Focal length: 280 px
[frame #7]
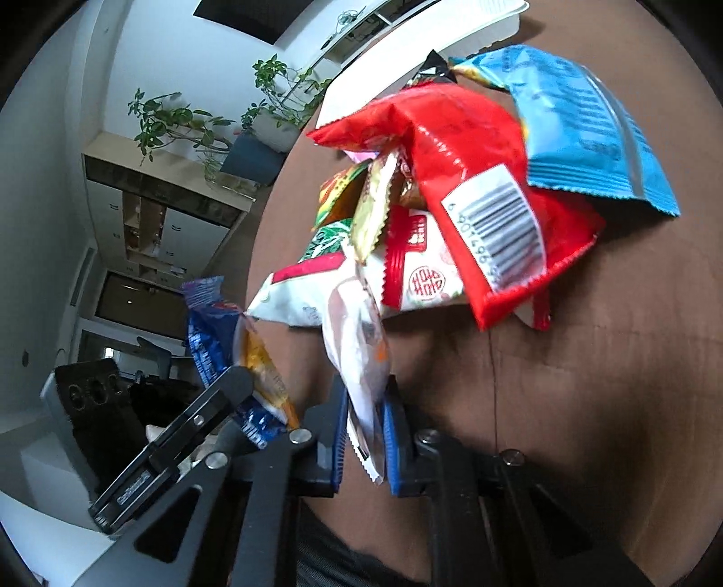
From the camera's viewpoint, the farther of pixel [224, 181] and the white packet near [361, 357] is pixel [224, 181].
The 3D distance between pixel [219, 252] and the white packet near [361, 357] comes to 401 cm.
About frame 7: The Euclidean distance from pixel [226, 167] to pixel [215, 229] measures 116 cm.
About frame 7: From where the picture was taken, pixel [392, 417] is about 9 cm away.
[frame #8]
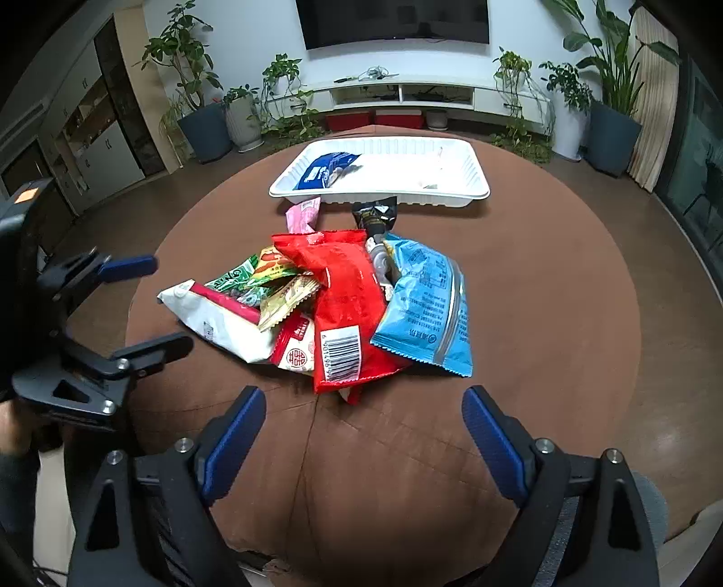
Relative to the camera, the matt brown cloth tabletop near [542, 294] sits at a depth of 22 cm.
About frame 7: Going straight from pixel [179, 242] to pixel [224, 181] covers 136 cm.
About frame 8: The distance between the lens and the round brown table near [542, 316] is 20 cm.
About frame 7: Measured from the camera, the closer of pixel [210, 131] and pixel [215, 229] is pixel [210, 131].
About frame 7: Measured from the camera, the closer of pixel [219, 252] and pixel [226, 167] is pixel [226, 167].
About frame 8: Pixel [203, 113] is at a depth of 158 cm.
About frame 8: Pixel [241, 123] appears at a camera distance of 171 cm.
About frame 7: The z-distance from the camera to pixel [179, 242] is 314 cm.
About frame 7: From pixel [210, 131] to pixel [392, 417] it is 267 cm.
